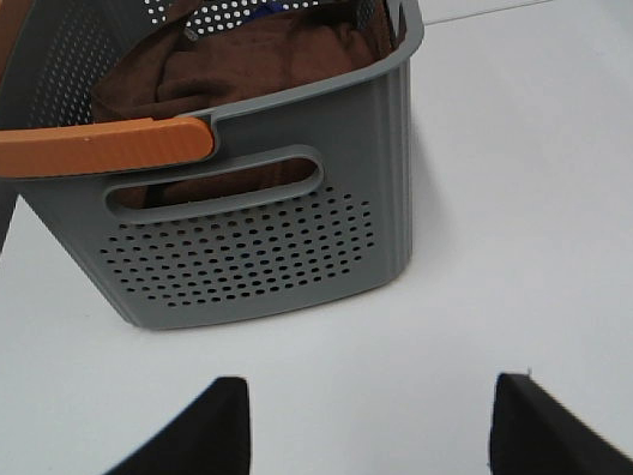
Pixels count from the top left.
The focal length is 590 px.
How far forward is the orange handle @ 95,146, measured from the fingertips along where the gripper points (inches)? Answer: approximately 7.5 inches
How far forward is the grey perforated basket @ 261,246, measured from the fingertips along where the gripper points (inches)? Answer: approximately 10.0 inches
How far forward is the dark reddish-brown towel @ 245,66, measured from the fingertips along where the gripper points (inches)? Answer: approximately 14.2 inches
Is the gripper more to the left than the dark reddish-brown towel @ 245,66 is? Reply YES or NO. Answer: NO
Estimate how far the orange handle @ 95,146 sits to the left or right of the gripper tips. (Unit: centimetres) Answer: left by 13.0 centimetres
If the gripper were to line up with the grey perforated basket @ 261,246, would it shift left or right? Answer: left
